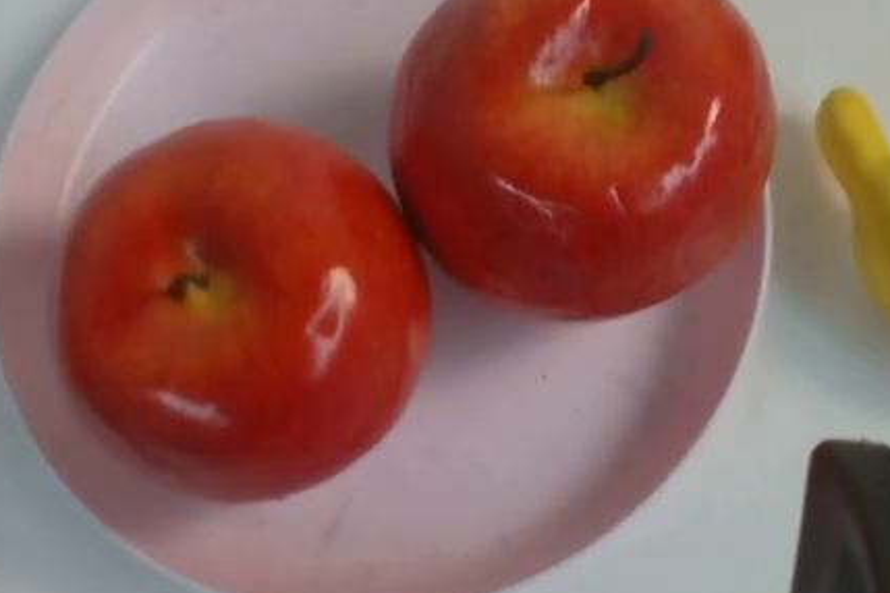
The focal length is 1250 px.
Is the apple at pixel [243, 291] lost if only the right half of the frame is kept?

yes

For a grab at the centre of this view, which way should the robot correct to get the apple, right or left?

left

